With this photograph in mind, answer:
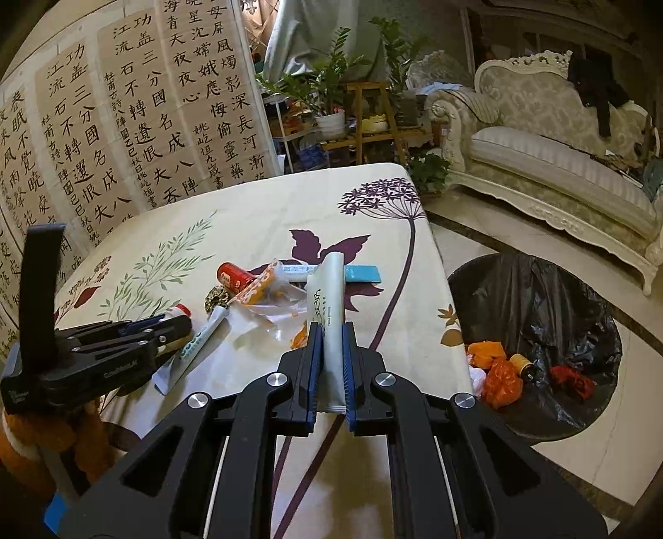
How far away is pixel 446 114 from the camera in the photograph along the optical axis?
123.2cm

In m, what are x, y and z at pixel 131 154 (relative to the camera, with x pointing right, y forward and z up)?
(-0.768, 0.682, 0.433)

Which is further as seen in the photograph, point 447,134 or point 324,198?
point 447,134

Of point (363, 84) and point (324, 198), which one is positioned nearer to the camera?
point (324, 198)

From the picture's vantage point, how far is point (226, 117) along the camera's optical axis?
86.5cm

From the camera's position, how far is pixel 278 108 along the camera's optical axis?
1.120 metres

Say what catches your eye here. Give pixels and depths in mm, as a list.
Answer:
- bin (539, 332): 254 mm
- pale sachet (330, 307): 125 mm

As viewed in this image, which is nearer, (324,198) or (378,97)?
(324,198)

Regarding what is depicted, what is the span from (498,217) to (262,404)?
160.8cm

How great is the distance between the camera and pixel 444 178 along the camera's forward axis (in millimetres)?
1281

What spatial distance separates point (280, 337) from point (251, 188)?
35.1 cm

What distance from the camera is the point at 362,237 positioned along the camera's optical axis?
10.55 inches

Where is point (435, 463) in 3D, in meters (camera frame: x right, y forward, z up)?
(0.024, 0.043, -0.046)

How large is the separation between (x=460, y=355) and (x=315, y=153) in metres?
1.507

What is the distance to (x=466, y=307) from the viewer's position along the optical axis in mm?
328

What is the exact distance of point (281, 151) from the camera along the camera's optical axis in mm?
1286

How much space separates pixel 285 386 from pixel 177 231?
0.413 meters

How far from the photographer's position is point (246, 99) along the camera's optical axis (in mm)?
876
